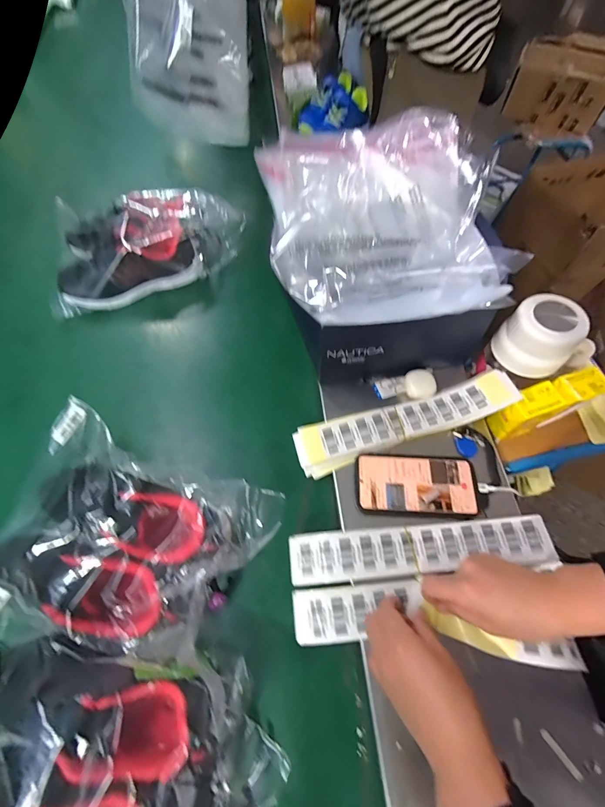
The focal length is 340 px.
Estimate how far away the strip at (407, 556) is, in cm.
41.3
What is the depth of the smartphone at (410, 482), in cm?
46.1
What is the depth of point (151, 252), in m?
0.599
